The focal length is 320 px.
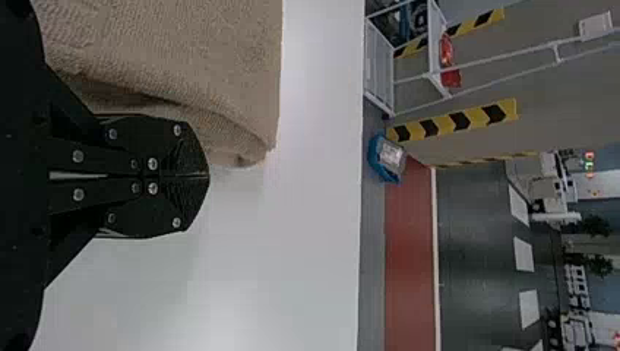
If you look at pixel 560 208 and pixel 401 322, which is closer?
pixel 401 322

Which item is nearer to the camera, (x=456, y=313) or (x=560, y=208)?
(x=456, y=313)

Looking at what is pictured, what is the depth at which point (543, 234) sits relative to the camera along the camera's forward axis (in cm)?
829.0

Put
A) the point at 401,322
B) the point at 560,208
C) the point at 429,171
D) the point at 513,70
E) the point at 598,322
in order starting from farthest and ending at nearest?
the point at 598,322, the point at 560,208, the point at 429,171, the point at 401,322, the point at 513,70

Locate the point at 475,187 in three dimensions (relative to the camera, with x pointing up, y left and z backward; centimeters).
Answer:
(-17.4, -204.1, -400.2)

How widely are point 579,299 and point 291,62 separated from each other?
548.46 inches

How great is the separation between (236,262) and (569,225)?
13.841m

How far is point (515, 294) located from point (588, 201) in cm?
809.9

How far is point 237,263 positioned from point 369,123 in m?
1.910

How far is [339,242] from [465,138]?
77.61 inches

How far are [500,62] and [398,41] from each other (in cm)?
78.1

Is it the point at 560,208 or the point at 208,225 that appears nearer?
the point at 208,225

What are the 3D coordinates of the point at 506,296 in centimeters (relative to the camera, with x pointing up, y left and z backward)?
(-173.8, -273.5, -448.3)

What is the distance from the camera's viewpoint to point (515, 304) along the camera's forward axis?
4829mm

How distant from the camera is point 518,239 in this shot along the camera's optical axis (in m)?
5.671

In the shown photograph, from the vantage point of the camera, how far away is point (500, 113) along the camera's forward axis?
1.772 metres

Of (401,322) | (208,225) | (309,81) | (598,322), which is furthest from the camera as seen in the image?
(598,322)

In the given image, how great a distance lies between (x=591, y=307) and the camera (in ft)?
33.195

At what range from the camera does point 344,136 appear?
394 millimetres

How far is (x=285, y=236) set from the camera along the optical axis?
0.992 ft

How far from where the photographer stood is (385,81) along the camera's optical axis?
213.5 centimetres

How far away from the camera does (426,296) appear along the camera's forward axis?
2.474m

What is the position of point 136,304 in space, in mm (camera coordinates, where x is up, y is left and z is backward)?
(-81, 111, -196)
